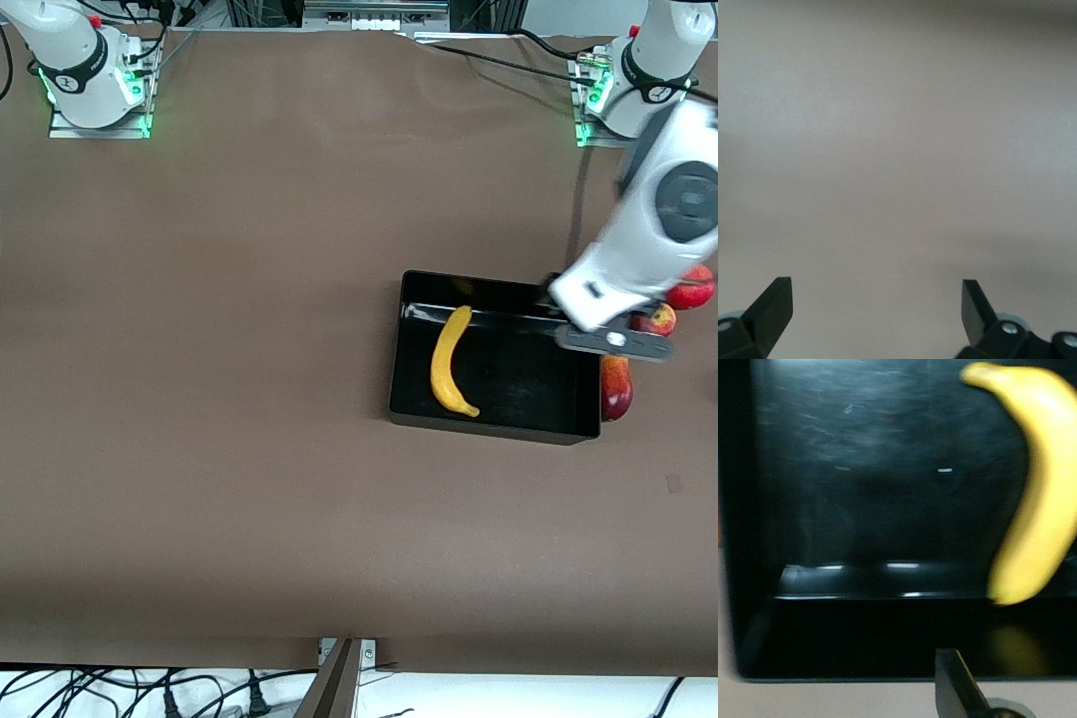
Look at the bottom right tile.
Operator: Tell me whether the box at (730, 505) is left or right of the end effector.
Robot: The side of the gripper that the box at (730, 505) is on is the left.
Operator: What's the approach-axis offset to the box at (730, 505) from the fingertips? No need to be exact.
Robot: Counting only the direction the gripper points, the box at (730, 505) is ahead of the jaw tips by 5 in.
